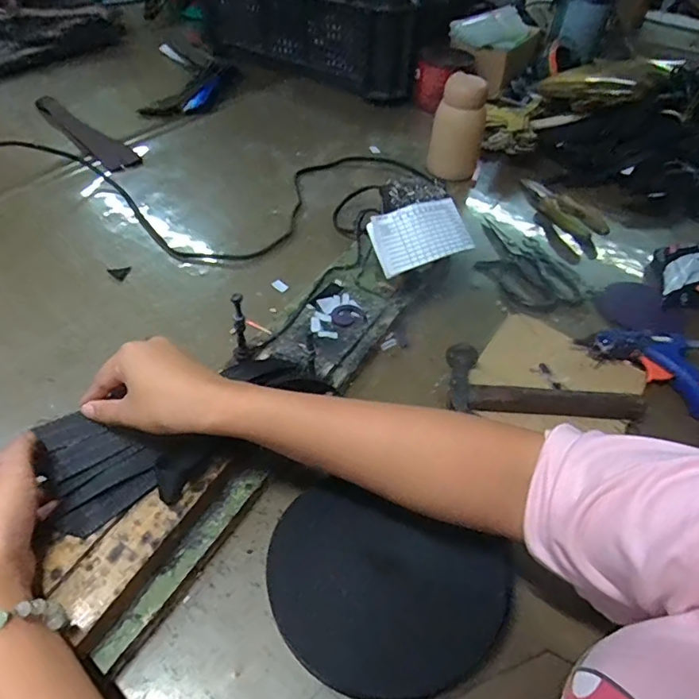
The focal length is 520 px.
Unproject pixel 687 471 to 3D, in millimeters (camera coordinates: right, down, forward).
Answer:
(172, 62, 264)

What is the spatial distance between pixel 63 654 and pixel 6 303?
43.8cm

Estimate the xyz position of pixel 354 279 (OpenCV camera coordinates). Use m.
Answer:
(0.006, -0.082, 0.606)

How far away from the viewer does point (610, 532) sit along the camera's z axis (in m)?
0.276

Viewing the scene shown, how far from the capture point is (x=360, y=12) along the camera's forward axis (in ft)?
3.016

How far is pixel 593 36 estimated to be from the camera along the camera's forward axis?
112.5cm

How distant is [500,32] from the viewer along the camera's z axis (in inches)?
41.26

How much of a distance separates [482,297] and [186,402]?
399 mm

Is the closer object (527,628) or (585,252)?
(527,628)

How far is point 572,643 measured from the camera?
368 mm

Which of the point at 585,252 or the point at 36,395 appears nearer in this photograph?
the point at 36,395

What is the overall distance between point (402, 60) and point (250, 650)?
963 millimetres

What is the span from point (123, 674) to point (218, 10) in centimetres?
122.8

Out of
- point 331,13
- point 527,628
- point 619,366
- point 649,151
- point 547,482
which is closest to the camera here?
point 547,482

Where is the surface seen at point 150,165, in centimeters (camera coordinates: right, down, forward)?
(-30.8, -28.5, 80.2)

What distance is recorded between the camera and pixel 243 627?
364mm

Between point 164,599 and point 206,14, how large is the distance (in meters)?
1.224

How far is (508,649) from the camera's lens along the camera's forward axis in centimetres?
36.6

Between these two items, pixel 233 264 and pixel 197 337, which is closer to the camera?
pixel 197 337

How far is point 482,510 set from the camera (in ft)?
1.094

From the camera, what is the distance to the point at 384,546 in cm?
38.6

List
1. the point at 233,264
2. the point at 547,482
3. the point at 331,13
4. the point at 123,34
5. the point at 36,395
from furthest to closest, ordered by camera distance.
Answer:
the point at 123,34 > the point at 331,13 > the point at 233,264 > the point at 36,395 > the point at 547,482

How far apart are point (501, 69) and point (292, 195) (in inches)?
21.71
